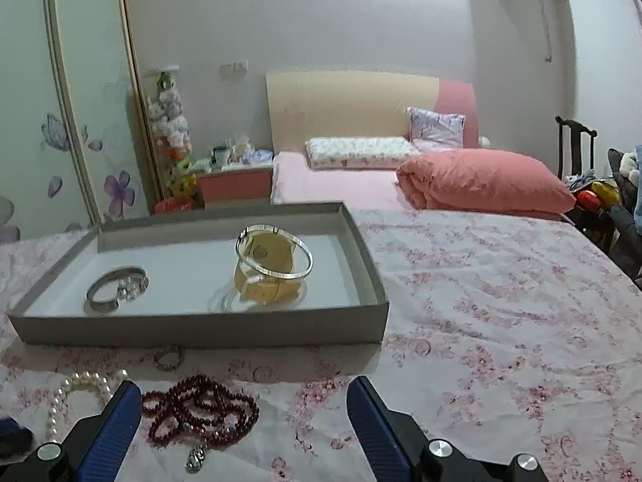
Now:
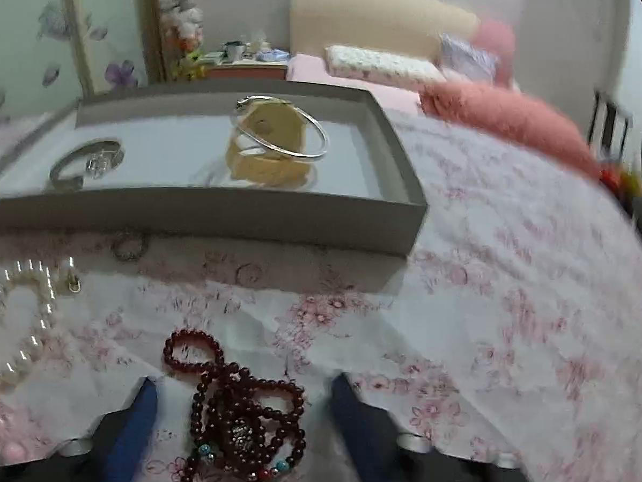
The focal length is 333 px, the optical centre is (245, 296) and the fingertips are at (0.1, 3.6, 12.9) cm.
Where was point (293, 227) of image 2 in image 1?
[291, 335]
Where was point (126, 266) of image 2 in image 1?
[168, 374]
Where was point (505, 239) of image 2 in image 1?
[465, 307]
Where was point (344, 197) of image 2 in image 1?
[327, 309]
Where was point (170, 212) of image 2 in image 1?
[199, 332]
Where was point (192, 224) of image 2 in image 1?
[216, 339]
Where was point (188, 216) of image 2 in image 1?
[213, 334]
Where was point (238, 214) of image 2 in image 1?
[250, 331]
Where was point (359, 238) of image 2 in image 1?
[341, 335]
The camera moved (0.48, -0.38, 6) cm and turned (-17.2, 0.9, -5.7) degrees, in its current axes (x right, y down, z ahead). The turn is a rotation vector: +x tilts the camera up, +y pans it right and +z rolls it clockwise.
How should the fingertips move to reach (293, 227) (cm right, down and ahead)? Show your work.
In image 1: (291, 335)
Lens distortion: too large to triangulate
Estimated depth ≈ 16.2 cm
Right of the camera ≈ 2.4 cm
Down from the camera ≈ -3.5 cm
Offset = (right, down, depth) - fingertips = (2.4, -3.5, 16.2) - (0.1, 3.6, 12.9) = (2.3, -7.1, 3.3) cm
Is that point where the fingertips would close? no
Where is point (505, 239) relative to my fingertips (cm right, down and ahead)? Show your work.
In image 1: (465, 307)
Lens distortion: too large to triangulate
Estimated depth ≈ 17.5 cm
Right of the camera ≈ 18.0 cm
Down from the camera ≈ -4.0 cm
Offset = (right, down, depth) - fingertips = (18.0, -4.0, 17.5) - (0.1, 3.6, 12.9) = (17.9, -7.6, 4.6) cm
Is that point where the fingertips would close? no
